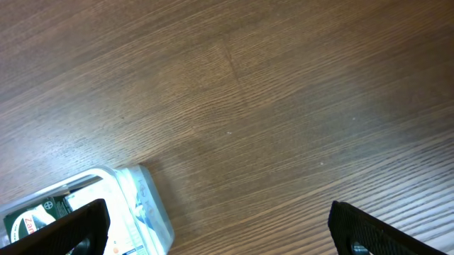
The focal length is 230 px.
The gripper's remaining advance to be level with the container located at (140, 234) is 4.1 in.
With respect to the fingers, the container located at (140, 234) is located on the left.
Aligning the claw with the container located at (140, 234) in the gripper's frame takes 3.6 in left and 5.5 in down.
